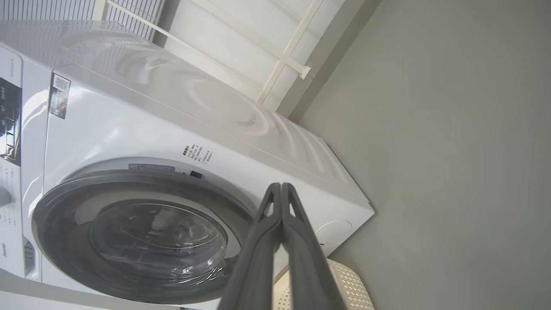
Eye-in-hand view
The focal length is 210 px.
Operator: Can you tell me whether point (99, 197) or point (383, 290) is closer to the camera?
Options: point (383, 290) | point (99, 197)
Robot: point (99, 197)
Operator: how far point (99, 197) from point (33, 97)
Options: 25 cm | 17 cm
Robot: 17 cm
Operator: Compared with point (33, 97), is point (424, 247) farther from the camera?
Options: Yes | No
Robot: Yes
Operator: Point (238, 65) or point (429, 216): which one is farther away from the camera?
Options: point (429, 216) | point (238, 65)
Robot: point (238, 65)
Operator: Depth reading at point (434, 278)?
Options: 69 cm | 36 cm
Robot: 36 cm
